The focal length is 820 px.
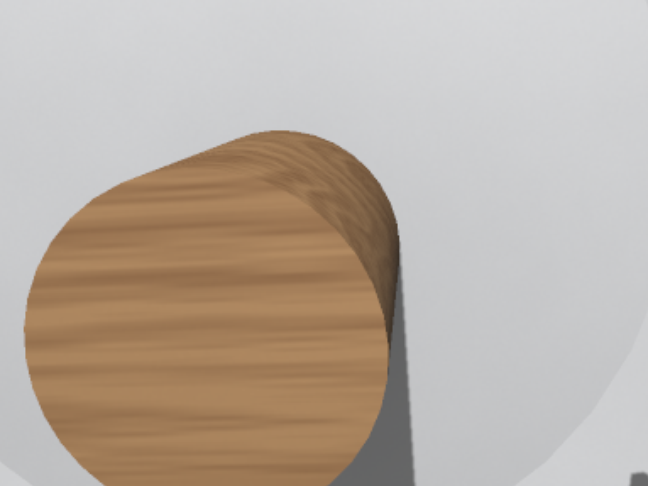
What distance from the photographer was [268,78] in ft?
0.47

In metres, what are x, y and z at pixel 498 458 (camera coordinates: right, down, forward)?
(0.033, 0.040, 0.154)

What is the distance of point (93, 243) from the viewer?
94mm

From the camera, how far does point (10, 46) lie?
148mm

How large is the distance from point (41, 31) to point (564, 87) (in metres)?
0.09

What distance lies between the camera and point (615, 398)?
0.486 feet

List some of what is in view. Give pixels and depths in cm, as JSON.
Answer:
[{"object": "cylinder", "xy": [220, 327], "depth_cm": 9.4}, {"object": "plate", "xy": [488, 132], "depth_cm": 14.2}]

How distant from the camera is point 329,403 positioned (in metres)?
0.09

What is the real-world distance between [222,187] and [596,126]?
77 millimetres

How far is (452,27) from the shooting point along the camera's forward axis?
139 mm

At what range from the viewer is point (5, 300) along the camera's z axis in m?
0.16

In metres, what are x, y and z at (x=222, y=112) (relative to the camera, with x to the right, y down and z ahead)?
(-0.018, -0.023, 0.146)

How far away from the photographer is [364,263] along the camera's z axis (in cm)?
9.2
